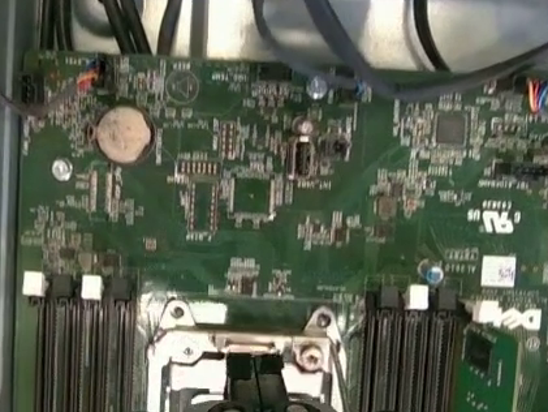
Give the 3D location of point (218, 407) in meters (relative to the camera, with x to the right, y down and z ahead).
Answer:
(-0.013, 0.045, 0.118)

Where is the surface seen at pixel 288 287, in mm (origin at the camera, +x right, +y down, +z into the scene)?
(5, 31, 201)

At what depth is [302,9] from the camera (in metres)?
0.20

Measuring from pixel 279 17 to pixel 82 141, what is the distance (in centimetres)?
9.1

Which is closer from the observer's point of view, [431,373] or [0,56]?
[0,56]

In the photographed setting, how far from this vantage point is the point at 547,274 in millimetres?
210

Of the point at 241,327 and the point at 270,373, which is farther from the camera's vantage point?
the point at 241,327

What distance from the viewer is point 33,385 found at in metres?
0.19

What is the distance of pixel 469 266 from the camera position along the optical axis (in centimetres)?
20.6

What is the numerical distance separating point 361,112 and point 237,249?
0.07 metres

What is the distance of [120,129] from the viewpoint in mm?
183

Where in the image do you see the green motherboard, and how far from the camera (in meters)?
(242, 184), 0.195 meters

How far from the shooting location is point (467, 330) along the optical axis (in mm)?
196

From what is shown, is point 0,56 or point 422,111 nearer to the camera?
point 0,56

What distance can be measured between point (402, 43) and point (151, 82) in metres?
0.10

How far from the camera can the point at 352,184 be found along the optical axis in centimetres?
19.9

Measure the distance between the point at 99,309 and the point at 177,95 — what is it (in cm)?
8.5

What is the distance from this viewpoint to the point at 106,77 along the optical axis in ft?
0.57
